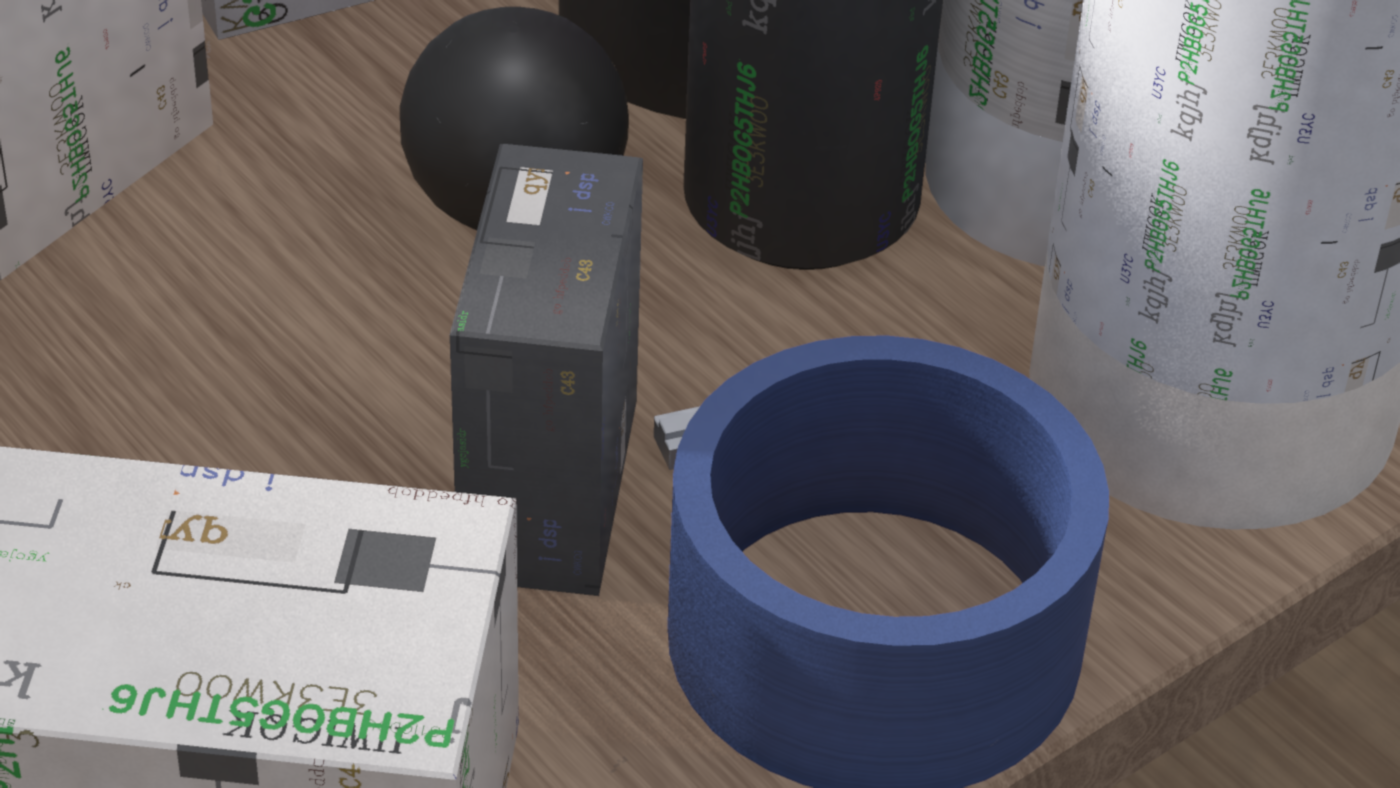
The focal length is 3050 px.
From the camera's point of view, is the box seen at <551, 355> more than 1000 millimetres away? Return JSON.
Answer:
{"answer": false}
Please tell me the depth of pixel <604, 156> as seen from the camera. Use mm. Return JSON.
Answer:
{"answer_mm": 670}
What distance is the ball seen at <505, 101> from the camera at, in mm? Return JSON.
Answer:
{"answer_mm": 725}
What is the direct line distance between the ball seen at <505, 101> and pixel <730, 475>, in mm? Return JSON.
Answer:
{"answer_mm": 119}
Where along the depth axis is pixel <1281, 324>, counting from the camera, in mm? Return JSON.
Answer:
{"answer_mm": 655}
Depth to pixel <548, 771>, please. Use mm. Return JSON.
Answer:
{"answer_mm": 641}
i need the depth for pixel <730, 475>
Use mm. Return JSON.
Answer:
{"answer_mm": 664}
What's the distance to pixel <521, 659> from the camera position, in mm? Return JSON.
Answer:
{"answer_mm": 663}
